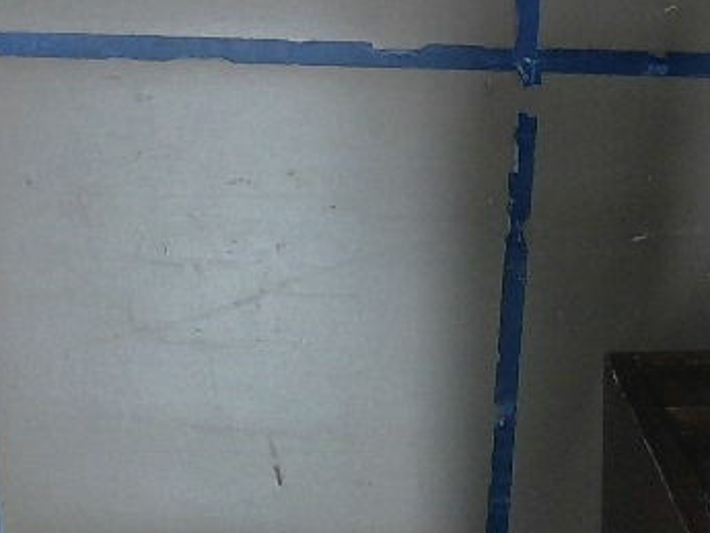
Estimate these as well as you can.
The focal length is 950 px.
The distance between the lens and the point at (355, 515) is 17.8 inches.
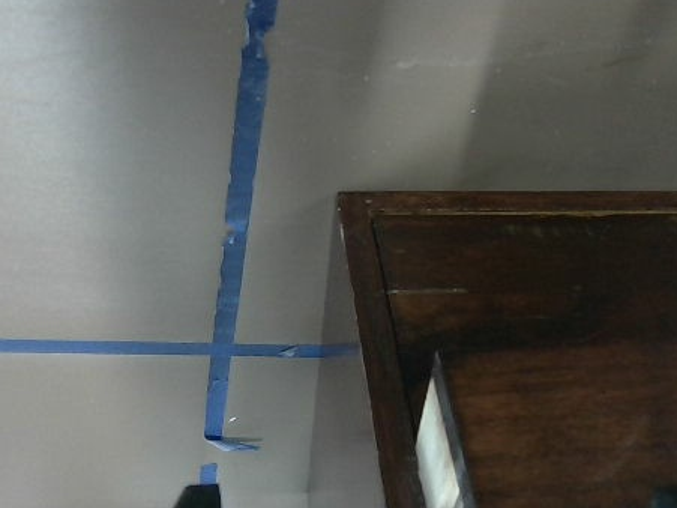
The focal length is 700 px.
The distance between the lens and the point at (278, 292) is 12.7 inches.
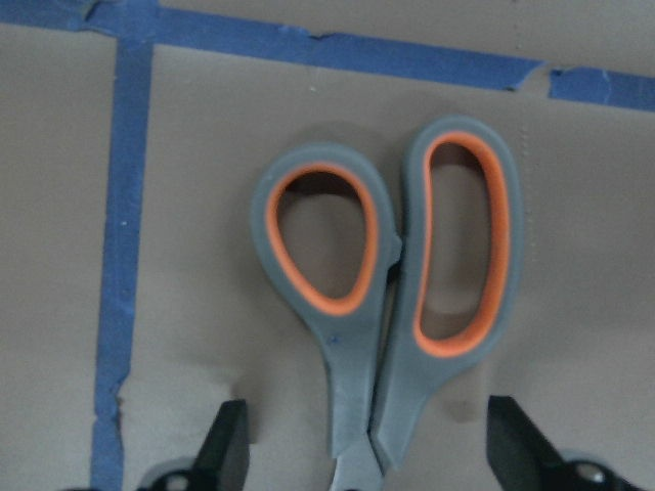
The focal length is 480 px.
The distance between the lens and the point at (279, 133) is 5.4 inches.
